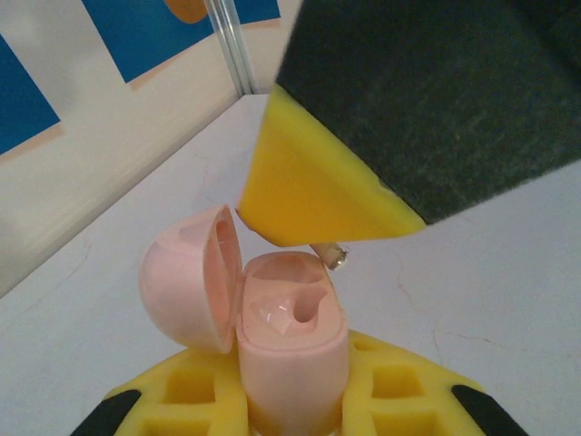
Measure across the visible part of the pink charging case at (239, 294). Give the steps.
Real size ≈ 4.5 cm
Edges: (174, 225), (340, 401)
Size in pixels = √((340 − 174)² + (401 − 225)²) = 242 px
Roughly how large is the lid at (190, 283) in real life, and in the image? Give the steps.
Real size ≈ 2.5 cm
Edges: (190, 217), (190, 346)
Size in pixels = 346 − 217 = 129 px
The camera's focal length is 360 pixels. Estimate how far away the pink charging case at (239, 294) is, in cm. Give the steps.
Depth = focal length × real size ÷ size in pixels = 360 × 4.5 ÷ 242 = 6.7 cm
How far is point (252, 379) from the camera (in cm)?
6.1
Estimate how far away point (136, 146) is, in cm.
60.3
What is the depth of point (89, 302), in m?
0.386
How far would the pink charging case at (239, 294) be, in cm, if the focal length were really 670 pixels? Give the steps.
Depth = focal length × real size ÷ size in pixels = 670 × 4.5 ÷ 242 = 12.5 cm
